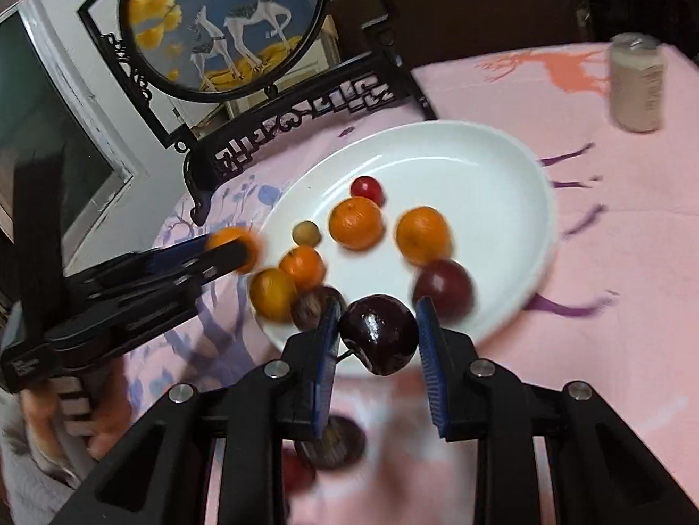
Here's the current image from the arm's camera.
Rotating the picture 90 degrees counterclockwise, which would sit farther right, the small tan fruit @ (305, 232) or the dark red plum?
Answer: the dark red plum
If a scanner read this picture from top to bottom, which of the dark red plum or the small red fruit @ (367, 189) would get scanned last?
Answer: the dark red plum
Is it correct to say that the small red fruit @ (367, 189) sits nearer to the camera than the dark red plum?
Answer: no
If depth is the z coordinate along the optical axis, pointing away from the lens, is the depth of the small tan fruit @ (305, 232) lower than that of the dark red plum?
Answer: no
